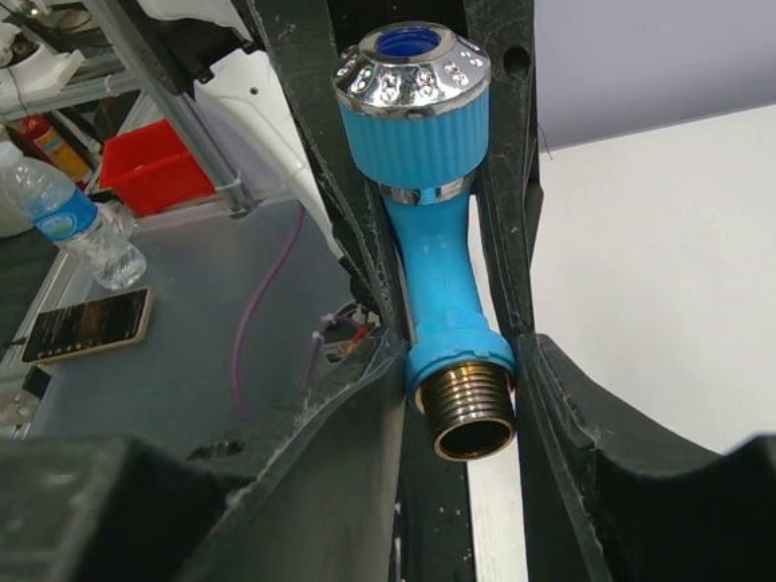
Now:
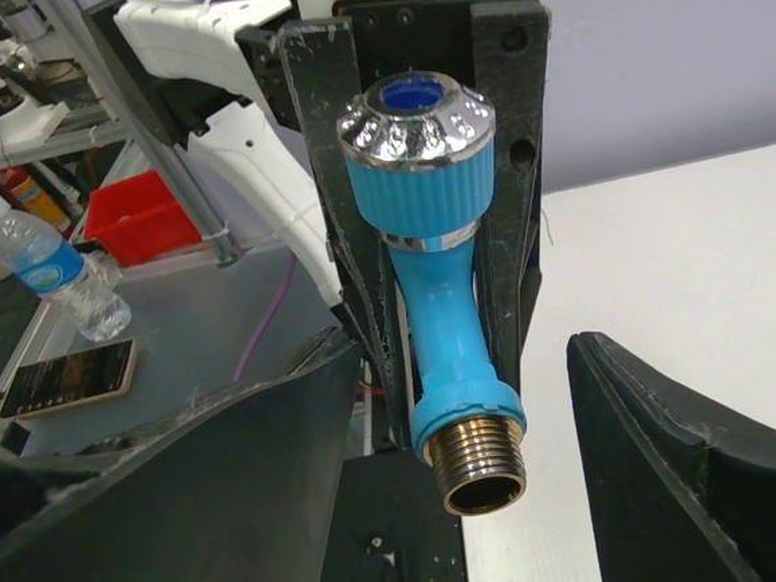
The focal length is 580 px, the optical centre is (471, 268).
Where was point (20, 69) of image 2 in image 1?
[34, 14]
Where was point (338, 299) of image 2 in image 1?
[341, 248]
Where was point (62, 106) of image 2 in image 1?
[77, 54]
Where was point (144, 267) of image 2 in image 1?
[158, 217]
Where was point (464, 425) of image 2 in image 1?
moved
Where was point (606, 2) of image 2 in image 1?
out of view
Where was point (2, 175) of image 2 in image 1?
[23, 124]
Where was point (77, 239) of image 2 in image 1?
[92, 189]
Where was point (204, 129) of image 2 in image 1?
[208, 76]
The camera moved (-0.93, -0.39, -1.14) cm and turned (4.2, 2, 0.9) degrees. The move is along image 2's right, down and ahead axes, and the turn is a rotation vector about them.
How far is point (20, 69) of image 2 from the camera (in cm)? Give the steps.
In image 1: (34, 14)
Lens distortion: small
With the camera's turn undone = (34, 14) rotated by (-4.2, -2, -0.9) degrees = (11, 64)
Disparity in x = 11 - 20 = -9 px, too small to triangulate
Depth ≈ 112.8 cm
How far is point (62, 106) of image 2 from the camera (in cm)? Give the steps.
In image 1: (77, 54)
Lens distortion: small
With the camera's turn undone = (77, 54) rotated by (-4.2, -2, -0.9) degrees = (54, 103)
Disparity in x = 54 - 62 = -8 px, too small to triangulate
Depth ≈ 121.8 cm
